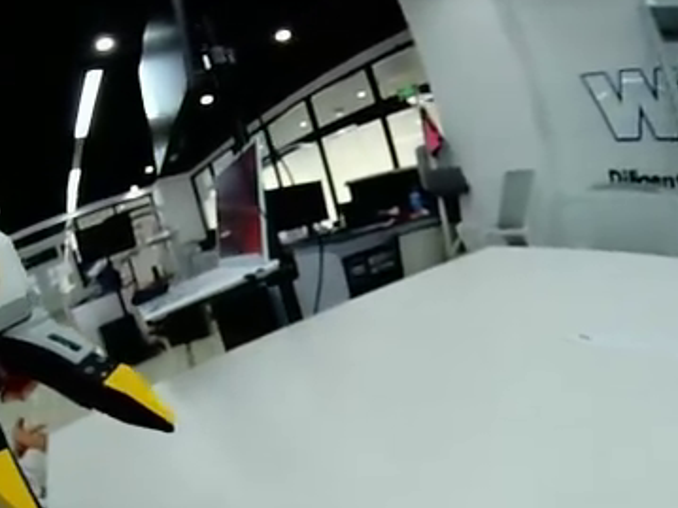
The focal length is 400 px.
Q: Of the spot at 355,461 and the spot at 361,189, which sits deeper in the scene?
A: the spot at 361,189
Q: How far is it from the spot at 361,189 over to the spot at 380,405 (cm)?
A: about 263.4 cm
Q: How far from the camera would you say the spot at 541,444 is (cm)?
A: about 25.3 cm
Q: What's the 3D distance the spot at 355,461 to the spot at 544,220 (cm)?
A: about 202.7 cm
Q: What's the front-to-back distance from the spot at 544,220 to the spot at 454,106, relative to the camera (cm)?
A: about 39.8 cm
